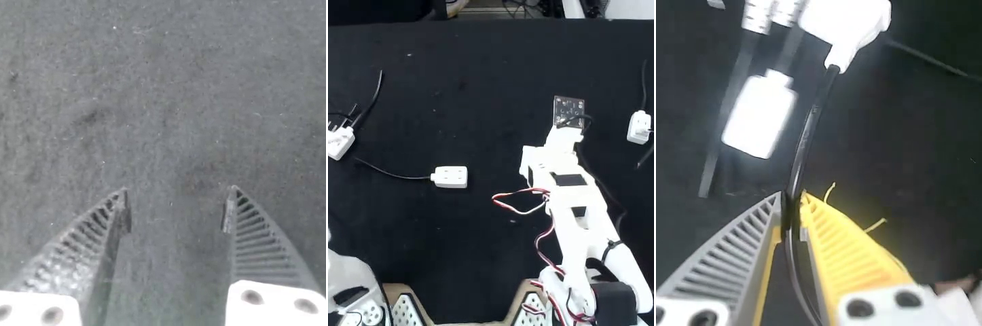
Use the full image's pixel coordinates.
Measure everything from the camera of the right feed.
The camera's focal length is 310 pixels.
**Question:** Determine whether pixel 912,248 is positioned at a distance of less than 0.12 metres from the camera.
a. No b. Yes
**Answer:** a.

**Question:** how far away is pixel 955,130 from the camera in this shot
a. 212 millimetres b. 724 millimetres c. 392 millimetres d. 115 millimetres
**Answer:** a.

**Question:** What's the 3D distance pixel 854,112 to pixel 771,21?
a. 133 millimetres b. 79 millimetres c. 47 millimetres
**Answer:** b.

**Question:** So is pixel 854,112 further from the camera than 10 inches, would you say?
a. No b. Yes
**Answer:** a.

